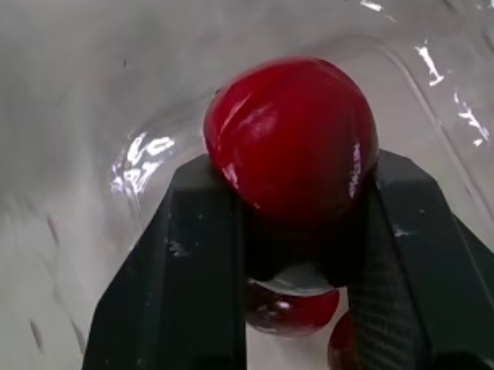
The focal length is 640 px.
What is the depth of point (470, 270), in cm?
6.6
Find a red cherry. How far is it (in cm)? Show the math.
Location: (289, 131)
Edge pixels: (244, 73), (349, 204)
Span in pixels = sqrt((349 - 244)^2 + (204 - 73)^2) = 168 px
Physical span ≈ 2.1 cm
Depth = focal length * physical span / span in pixels = 640 * 2.1 / 168 = 8.0 cm
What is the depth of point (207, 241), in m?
0.069
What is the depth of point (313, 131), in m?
0.076
